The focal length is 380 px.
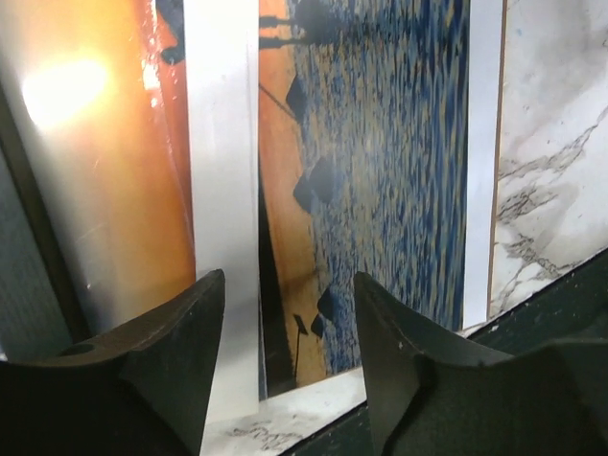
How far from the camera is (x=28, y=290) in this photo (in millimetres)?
121

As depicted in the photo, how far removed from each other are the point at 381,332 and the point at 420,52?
11.7 cm

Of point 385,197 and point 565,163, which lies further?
point 565,163

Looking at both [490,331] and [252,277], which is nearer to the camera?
[252,277]

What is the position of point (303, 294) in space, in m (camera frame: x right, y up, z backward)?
(0.000, -0.030, -0.169)

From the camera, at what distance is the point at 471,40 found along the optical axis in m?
0.16

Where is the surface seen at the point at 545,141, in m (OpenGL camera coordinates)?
(0.124, 0.044, -0.190)

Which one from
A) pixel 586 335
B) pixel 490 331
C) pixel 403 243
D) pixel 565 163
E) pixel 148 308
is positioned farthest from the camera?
pixel 586 335

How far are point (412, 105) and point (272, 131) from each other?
6.2 cm

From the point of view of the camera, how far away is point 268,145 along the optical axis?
0.475 ft

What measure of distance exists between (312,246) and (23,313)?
0.11m

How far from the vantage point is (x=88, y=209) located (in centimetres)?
13.2

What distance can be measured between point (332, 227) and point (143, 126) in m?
0.08

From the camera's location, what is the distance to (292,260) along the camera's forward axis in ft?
0.53

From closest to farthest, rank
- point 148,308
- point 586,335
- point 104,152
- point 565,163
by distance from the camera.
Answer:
point 104,152 < point 148,308 < point 565,163 < point 586,335

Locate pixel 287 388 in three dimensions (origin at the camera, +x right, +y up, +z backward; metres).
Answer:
(-0.008, -0.078, -0.182)

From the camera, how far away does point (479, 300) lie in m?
0.21

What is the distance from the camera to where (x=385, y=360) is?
0.296ft

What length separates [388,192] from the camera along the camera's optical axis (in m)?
0.17

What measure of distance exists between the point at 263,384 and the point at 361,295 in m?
0.08

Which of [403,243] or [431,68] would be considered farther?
[403,243]

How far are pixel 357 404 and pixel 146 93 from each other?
182mm

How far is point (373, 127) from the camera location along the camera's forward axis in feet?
0.51
